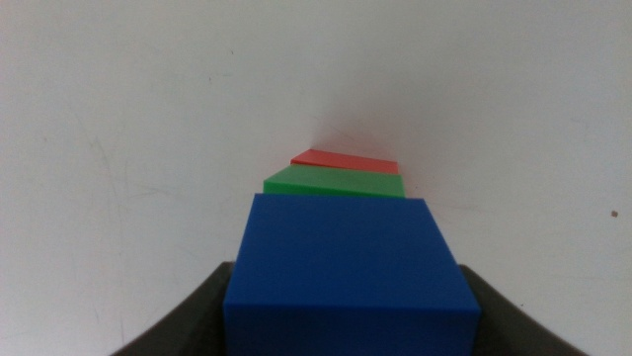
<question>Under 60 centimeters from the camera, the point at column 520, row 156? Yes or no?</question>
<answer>yes</answer>
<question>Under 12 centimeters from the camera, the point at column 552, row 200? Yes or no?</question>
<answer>no</answer>
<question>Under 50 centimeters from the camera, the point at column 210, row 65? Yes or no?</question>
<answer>yes</answer>
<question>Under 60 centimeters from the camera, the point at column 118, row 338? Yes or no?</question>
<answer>yes</answer>
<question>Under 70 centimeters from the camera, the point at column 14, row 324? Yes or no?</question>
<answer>yes</answer>
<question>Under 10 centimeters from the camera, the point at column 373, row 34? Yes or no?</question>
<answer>no</answer>
